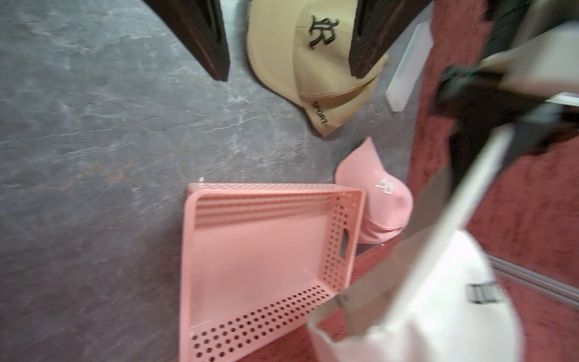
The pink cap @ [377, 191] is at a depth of 48 centimeters.
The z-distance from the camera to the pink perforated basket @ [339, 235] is 47 centimeters.
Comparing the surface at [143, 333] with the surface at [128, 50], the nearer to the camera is the surface at [128, 50].
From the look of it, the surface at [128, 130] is 26 centimeters from the camera.
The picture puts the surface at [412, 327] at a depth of 12 centimeters.
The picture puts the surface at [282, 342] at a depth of 40 centimeters.
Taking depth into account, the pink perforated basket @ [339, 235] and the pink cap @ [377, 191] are 13 centimeters apart.
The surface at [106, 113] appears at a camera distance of 24 centimeters.
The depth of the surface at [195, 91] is 29 centimeters.
